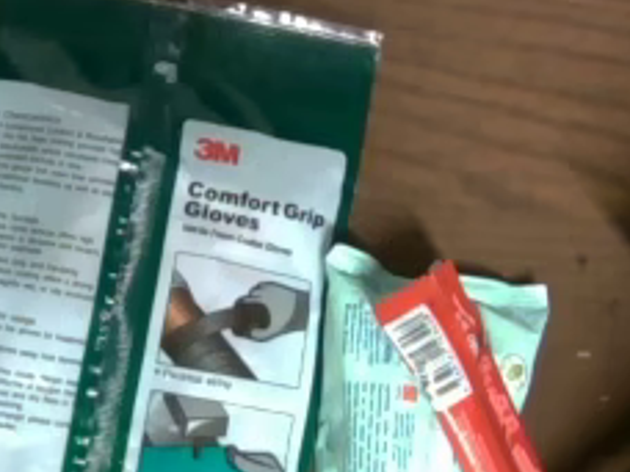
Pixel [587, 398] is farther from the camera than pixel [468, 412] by 51 mm.
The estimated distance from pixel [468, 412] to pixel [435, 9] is 151 mm.
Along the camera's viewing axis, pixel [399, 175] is 339 mm out.
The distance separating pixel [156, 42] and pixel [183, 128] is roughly 32 mm.
